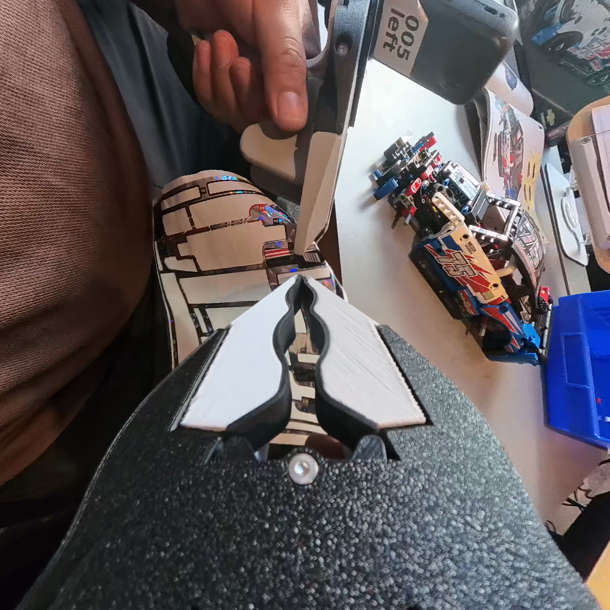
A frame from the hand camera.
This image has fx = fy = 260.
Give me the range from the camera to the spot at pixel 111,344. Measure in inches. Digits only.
7.8
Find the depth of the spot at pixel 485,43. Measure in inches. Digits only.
5.8
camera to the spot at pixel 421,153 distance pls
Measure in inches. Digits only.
10.8
